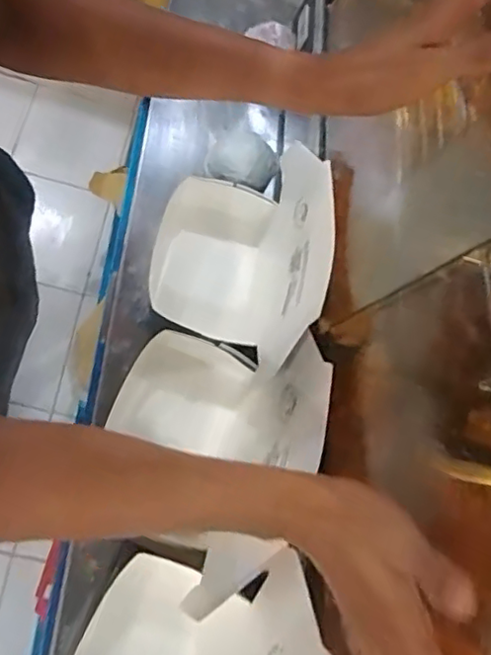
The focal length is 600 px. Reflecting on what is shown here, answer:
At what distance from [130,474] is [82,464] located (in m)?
0.033

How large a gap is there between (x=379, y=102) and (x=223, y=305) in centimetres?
38.9

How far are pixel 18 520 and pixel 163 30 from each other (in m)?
0.335

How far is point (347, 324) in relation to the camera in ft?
1.910

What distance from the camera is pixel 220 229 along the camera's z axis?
73.1 cm

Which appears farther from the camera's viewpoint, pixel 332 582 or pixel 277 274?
pixel 277 274

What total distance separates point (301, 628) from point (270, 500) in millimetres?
209

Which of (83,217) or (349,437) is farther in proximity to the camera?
(83,217)

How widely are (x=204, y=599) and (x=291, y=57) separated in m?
0.448

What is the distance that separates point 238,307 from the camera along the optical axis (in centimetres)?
74.3

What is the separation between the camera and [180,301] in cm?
74.7

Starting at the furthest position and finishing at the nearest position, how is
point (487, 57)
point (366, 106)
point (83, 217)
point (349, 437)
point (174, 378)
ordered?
point (83, 217) > point (174, 378) > point (349, 437) > point (366, 106) > point (487, 57)

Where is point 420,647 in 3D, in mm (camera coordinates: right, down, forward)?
(91, 168, 383)

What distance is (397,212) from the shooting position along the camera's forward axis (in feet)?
2.277

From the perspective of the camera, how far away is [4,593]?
150.4 cm

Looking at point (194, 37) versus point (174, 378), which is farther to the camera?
point (174, 378)

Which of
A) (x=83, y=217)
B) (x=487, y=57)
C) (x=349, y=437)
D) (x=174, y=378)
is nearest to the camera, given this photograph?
(x=487, y=57)

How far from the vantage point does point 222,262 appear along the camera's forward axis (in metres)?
0.737

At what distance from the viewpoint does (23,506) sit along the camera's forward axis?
15.11 inches

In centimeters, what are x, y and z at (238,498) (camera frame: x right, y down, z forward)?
(-0.8, 10.6, 42.1)

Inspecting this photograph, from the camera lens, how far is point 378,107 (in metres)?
0.396

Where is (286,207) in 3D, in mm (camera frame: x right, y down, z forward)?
(47, -145, 702)

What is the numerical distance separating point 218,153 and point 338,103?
35.2 centimetres
